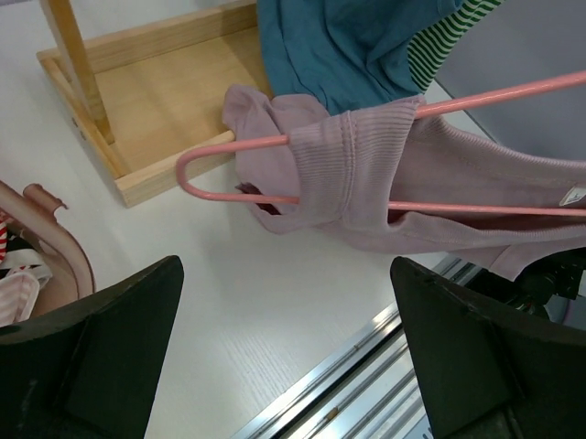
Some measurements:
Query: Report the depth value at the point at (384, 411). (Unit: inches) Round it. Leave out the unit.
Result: 17
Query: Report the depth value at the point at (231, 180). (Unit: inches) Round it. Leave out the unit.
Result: 20
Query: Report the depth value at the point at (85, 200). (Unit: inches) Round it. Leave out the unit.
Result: 18
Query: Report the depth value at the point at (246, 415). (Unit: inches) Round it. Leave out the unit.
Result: 16
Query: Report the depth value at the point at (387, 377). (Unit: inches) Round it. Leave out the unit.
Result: 18
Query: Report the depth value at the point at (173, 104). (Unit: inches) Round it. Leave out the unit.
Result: 21
